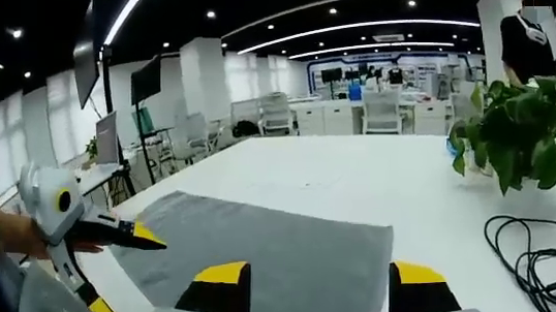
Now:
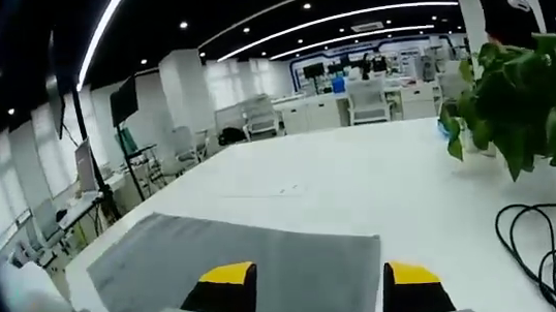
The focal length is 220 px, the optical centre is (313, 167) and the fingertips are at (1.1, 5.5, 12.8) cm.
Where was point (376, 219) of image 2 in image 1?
[389, 215]
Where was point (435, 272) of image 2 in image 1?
[440, 272]
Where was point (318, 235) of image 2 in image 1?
[340, 223]
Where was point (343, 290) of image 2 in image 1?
[357, 275]
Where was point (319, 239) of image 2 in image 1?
[341, 226]
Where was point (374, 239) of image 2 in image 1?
[388, 229]
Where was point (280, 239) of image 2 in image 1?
[303, 223]
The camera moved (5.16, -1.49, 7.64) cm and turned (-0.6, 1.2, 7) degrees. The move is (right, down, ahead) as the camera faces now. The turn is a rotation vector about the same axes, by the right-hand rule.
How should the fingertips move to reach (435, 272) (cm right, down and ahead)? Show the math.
In image 1: (440, 272)
Lens distortion: too large to triangulate
Depth by eye ≈ 22.5 cm
Right of the camera ≈ 15.6 cm
Down from the camera ≈ 13.3 cm
From the fingertips = (right, down, depth) − fingertips = (15.6, 13.3, 22.5) − (1.1, 5.5, 12.8) = (14.5, 7.8, 9.7) cm
Between the fingers? no
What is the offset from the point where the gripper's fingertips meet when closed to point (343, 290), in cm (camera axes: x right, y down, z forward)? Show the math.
In image 1: (357, 275)
Lens distortion: too large to triangulate
Depth by eye ≈ 24.3 cm
Right of the camera ≈ 3.8 cm
Down from the camera ≈ 15.5 cm
From the fingertips = (right, down, depth) − fingertips = (3.8, 15.5, 24.3) − (1.1, 5.5, 12.8) = (2.7, 10.0, 11.5) cm
Between the fingers? no
